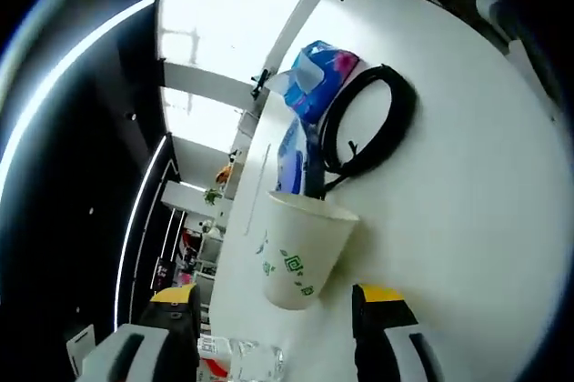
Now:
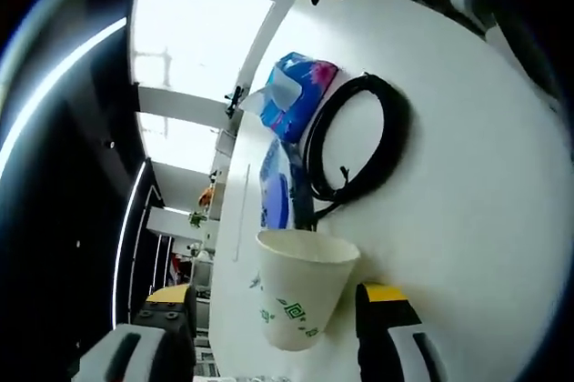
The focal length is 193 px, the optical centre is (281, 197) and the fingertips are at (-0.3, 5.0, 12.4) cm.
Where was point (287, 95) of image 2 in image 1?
[310, 78]
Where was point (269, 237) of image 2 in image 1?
[280, 195]
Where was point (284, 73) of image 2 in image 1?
[309, 58]
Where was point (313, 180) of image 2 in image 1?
[326, 157]
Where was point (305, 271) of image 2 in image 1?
[308, 224]
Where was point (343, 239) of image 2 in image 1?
[347, 210]
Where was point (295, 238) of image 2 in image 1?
[303, 201]
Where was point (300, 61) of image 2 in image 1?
[325, 49]
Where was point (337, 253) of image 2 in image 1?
[339, 215]
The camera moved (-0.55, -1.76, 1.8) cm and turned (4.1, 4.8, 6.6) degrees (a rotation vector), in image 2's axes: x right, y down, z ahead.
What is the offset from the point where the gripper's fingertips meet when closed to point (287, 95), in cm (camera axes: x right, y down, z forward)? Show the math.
Match in image 1: (310, 78)
Lens distortion: too large to triangulate
Depth: about 24.6 cm
Right of the camera: about 0.8 cm
Down from the camera: about -14.5 cm
From the fingertips = (right, down, depth) - fingertips = (0.8, -14.5, 24.6) - (-0.3, 5.0, 12.4) = (1.1, -19.5, 12.2) cm
Would closing now pinch that exact spot? no
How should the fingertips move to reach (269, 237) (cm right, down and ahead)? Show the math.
Match in image 1: (280, 195)
Lens distortion: small
Without the rotation = (280, 195) rotated by (-4.1, -4.8, -6.6) degrees = (264, 210)
Shift in y = 210 - 237 = -27 px
Pixels from centre = 210 - 197 = 13 px
Depth = (focal length * move down - pixels from centre * move ahead) / shift = (193 * (-1.76) - 13 * 1.8) / (-27) = (-339.68 - 23.4) / (-27) = -363.08 / (-27) = 13.4 cm
Right of the camera = (x - centre x) * depth / focal length = (269 - 281) * 13.4 / 193 = -0.8 cm
Down from the camera = (y - centre y) * depth / focal length = (237 - 197) * 13.4 / 193 = 2.8 cm
From the fingertips = (right, down, depth) - fingertips = (-0.8, 2.8, 13.4) - (-0.3, 5.0, 12.4) = (-0.5, -2.2, 1.0) cm
Would closing now pinch that exact spot? no
